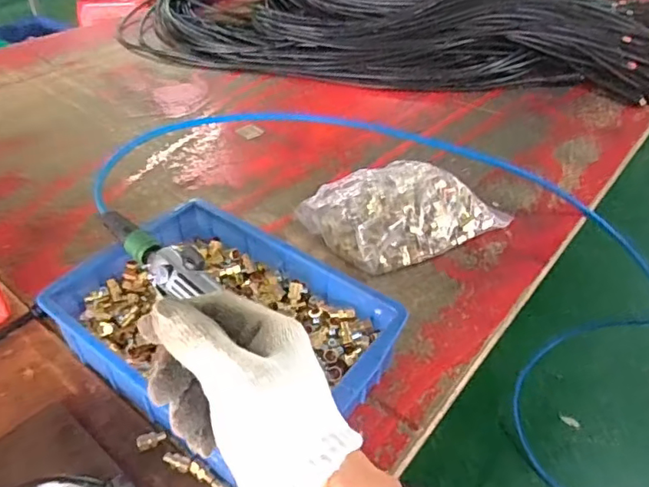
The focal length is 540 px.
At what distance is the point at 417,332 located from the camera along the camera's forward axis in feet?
1.87

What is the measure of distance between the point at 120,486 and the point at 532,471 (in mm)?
1135

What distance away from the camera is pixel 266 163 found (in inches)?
32.54

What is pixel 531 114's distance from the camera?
97.9 cm

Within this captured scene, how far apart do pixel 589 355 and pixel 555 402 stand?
0.622ft

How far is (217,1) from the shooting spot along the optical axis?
142.4 cm

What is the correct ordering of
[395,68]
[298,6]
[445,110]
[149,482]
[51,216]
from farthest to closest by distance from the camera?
1. [298,6]
2. [395,68]
3. [445,110]
4. [51,216]
5. [149,482]

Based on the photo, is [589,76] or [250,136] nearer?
[250,136]

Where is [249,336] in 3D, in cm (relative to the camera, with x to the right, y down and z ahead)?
(-4.2, 5.2, 30.1)

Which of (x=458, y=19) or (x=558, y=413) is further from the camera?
(x=558, y=413)

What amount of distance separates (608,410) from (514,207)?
35.24 inches

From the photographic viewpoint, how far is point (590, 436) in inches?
52.54

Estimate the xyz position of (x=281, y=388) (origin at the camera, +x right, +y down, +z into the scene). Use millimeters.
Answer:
(-22, 74, 273)

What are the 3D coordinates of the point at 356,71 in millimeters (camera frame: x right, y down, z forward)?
(66, -357, 1112)

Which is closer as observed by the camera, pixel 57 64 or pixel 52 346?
pixel 52 346

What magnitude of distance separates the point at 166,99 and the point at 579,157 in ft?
2.42

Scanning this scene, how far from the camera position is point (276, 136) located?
0.90 meters

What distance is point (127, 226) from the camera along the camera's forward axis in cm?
54.2

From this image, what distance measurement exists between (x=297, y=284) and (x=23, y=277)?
1.126 ft

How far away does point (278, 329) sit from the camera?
0.30 m

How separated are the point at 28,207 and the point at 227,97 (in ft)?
1.46

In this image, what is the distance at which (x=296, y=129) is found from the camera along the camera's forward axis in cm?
91.2

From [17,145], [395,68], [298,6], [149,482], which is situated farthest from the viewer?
[298,6]
